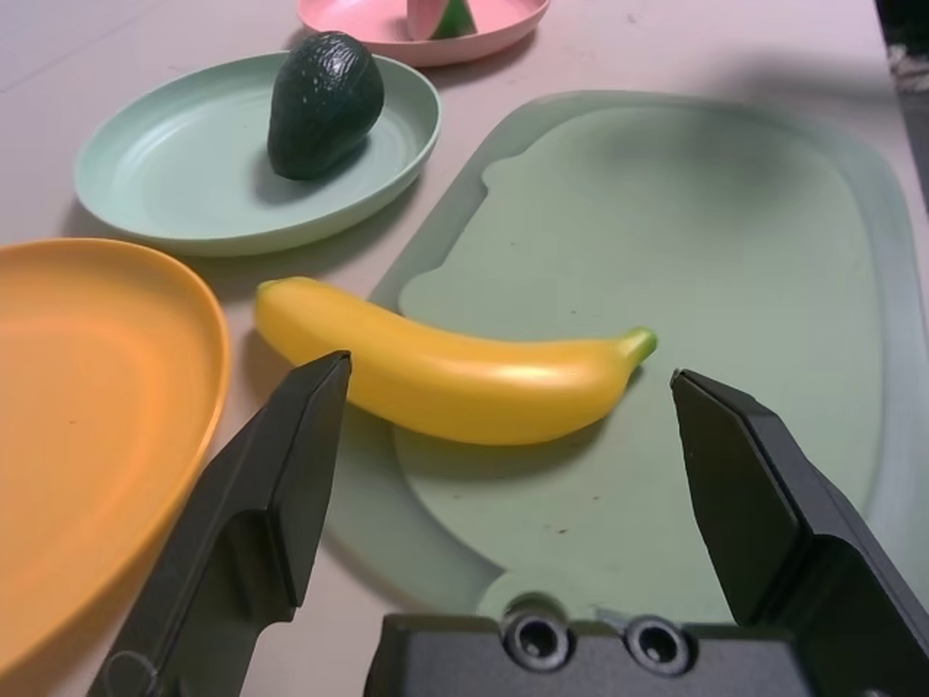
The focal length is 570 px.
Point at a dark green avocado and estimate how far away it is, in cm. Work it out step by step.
Position in the image: (327, 100)
Opposite edges: (320, 174), (334, 33)
Size in the image = √((334 - 320)² + (174 - 33)²) = 142 px
Actual size ≈ 7.4 cm
Distance from the camera = focal length · actual size / size in the image = 570 · 7.4 / 142 = 29.7 cm
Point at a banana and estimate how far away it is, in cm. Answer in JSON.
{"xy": [440, 384], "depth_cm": 18.3}
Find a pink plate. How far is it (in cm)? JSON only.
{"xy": [375, 22], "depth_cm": 44.4}
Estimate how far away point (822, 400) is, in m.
0.199
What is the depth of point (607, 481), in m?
0.185
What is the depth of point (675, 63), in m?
0.380
